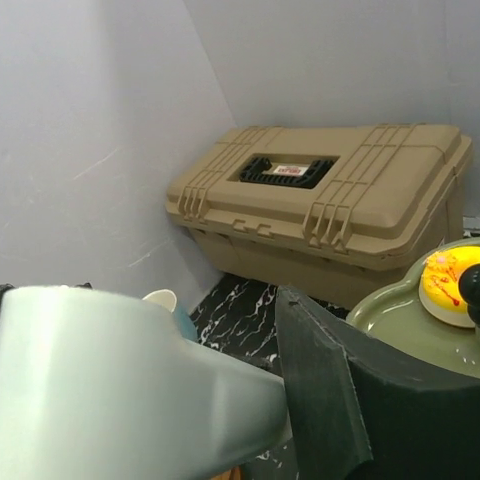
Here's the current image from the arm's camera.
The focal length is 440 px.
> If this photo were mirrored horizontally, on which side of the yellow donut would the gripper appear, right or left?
Right.
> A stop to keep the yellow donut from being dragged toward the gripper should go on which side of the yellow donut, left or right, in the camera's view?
Left.
